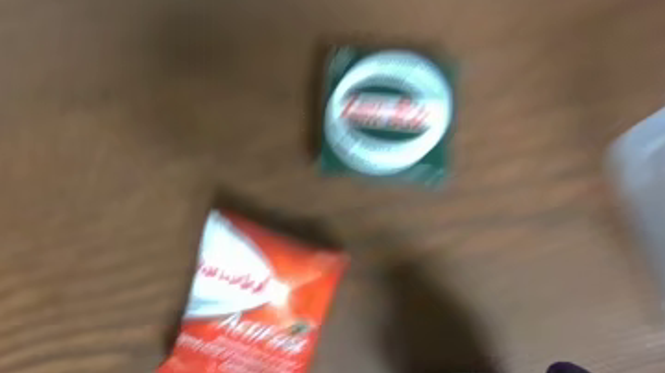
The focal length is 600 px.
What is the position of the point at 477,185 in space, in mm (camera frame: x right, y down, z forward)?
(74, -1, 329)

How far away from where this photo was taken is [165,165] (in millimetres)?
331

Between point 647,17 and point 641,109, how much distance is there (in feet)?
0.168

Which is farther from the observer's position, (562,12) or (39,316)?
(562,12)

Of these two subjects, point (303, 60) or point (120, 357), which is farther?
point (303, 60)

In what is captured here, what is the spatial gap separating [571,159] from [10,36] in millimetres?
331

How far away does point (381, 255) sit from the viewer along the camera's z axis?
323mm

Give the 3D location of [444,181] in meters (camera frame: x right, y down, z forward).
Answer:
(0.057, -0.003, 0.329)

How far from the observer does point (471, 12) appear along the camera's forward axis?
0.346 m

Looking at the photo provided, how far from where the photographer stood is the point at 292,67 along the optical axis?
341mm

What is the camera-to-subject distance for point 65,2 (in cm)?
34.8

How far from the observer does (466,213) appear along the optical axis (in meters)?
0.327

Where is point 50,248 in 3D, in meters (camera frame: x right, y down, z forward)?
(-0.161, 0.035, 0.323)

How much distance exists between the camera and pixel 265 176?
0.330 meters

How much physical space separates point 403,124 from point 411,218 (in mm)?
52

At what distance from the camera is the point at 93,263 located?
0.322 m

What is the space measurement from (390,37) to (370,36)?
11 millimetres

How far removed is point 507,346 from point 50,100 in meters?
0.286

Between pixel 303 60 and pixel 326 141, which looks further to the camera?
pixel 303 60

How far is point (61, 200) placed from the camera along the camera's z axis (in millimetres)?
328

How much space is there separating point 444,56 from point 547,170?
81 mm
